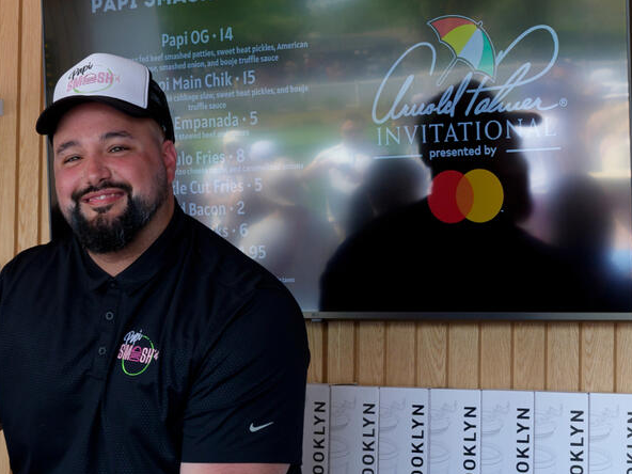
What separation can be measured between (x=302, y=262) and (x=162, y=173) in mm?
547

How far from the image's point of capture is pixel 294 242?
9.77ft

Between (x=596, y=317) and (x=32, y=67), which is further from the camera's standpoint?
(x=32, y=67)

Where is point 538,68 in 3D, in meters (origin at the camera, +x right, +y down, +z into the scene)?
(0.42, -0.32, 2.72)

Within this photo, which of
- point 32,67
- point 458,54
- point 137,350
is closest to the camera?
point 137,350

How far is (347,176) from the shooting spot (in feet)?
9.55

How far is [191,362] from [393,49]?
87cm

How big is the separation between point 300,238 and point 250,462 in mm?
829

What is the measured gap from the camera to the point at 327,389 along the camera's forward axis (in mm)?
2850

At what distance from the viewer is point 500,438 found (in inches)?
107

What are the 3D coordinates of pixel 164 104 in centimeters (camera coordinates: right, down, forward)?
(-27, -24, 254)

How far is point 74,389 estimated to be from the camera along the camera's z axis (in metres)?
2.42

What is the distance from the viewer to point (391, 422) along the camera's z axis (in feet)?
9.16

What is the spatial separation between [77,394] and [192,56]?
967 millimetres

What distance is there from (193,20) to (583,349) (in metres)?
1.10

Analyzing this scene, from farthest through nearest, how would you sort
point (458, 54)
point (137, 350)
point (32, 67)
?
point (32, 67) > point (458, 54) > point (137, 350)

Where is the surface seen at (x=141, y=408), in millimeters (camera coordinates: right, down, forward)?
(-291, 286, 2353)

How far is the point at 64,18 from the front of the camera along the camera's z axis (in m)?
3.26

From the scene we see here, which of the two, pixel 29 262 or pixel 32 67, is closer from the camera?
pixel 29 262

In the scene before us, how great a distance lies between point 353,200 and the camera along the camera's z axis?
9.52 feet

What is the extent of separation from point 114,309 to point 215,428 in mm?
327

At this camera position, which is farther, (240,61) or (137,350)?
(240,61)

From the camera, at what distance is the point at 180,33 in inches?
123
